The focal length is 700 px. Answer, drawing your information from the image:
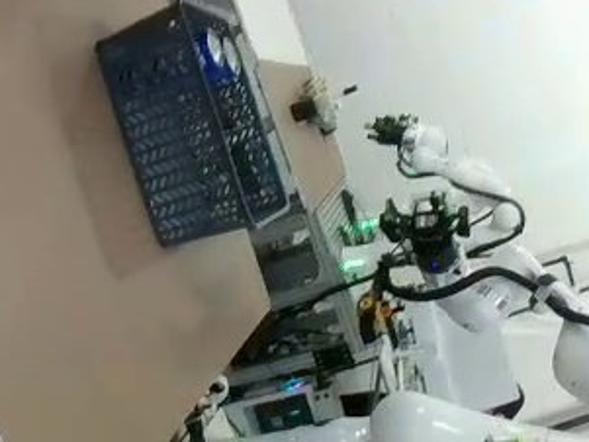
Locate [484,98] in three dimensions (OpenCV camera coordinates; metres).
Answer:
(1.256, -0.820, 4.535)

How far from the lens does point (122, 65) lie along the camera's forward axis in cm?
85.3

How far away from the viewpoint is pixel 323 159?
3.317 meters

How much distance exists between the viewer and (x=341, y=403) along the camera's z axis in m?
3.154

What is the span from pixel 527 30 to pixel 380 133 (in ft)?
6.457

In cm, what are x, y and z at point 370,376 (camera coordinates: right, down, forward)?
(35.1, 70.5, 314.9)

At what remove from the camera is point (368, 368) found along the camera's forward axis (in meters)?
3.145

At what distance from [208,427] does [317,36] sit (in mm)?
3979

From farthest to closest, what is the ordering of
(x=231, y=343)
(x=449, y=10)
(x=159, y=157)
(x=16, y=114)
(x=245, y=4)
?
(x=449, y=10), (x=245, y=4), (x=231, y=343), (x=159, y=157), (x=16, y=114)

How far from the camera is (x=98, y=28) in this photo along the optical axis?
0.888 m

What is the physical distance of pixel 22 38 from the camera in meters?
0.691

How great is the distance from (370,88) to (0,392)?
14.407 ft

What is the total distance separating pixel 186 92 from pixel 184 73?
2.4 cm

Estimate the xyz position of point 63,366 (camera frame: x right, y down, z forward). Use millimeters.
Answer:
(-207, 129, 599)

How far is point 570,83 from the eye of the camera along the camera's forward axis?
14.402 feet

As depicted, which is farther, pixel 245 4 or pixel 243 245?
pixel 245 4

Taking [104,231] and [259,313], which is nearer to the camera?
[104,231]

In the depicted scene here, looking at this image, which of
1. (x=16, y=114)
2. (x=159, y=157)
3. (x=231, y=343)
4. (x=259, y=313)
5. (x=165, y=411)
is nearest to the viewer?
(x=16, y=114)

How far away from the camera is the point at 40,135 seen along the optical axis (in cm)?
67.5

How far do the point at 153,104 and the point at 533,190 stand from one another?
160.45 inches

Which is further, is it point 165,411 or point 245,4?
point 245,4

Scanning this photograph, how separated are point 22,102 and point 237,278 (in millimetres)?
541

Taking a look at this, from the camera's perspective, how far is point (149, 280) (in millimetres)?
819
